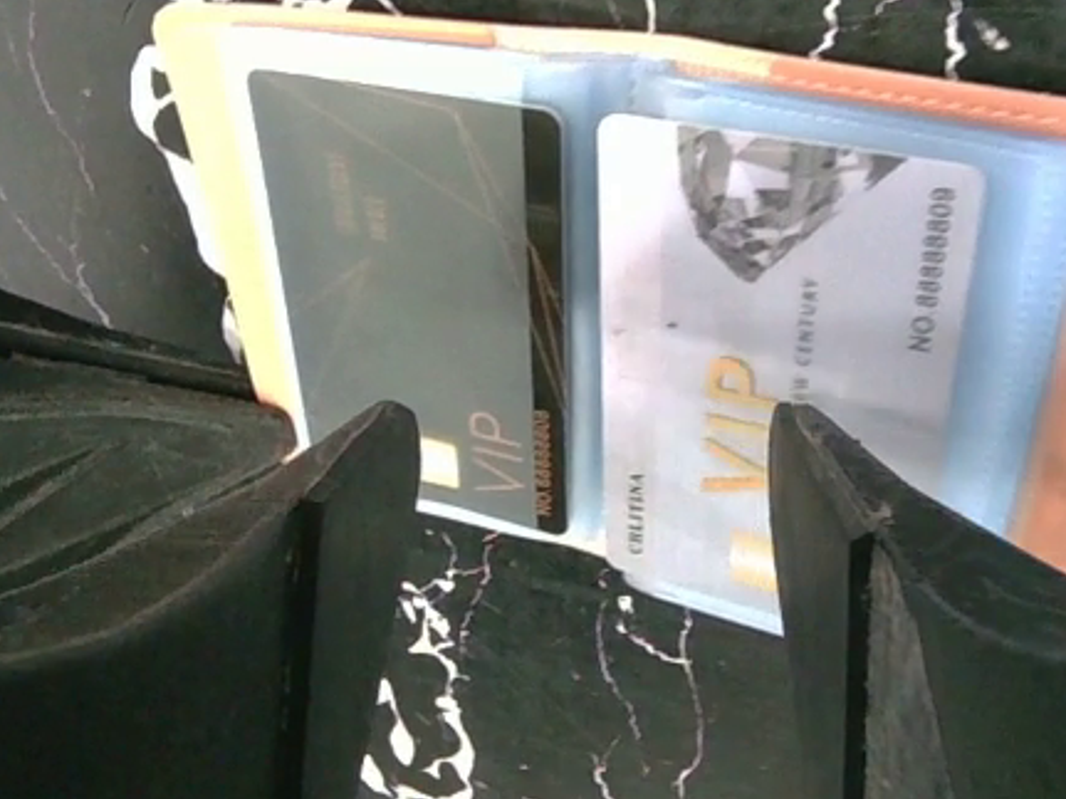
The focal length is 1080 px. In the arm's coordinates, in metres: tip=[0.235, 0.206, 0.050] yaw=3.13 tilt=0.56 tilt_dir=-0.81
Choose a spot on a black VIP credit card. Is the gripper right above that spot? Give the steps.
Black VIP credit card: at (411, 176)
Where the gripper would land: (650, 348)
Error right in the image ≈ -0.040 m
Error up in the image ≈ 0.024 m
Image right, in the arm's axes = (cos(yaw), sin(yaw)) = (cos(3.13), sin(3.13)) = (-1.000, 0.012)
Image up, in the arm's axes = (-sin(yaw), cos(yaw)) = (-0.012, -1.000)
Move = error right × image right + error up × image up = -0.040 × (-1.000, 0.012) + 0.024 × (-0.012, -1.000) = (0.040, -0.024) m
New position = tip + move = (0.235, 0.206) + (0.040, -0.024) = (0.275, 0.182) m
Length of the move = √(0.040² + (-0.024)²) = 0.047 m
Lined up (within 0.02 m)? 0.047 ≥ 0.02, so no
